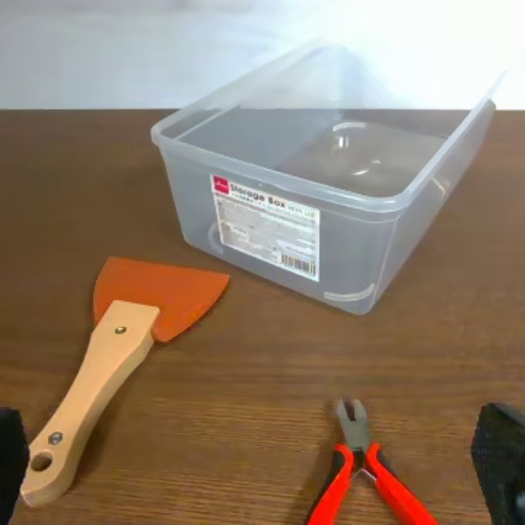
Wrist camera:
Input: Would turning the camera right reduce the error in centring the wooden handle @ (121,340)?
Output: No.
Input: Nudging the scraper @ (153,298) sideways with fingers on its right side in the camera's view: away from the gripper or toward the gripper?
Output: Away from the gripper.
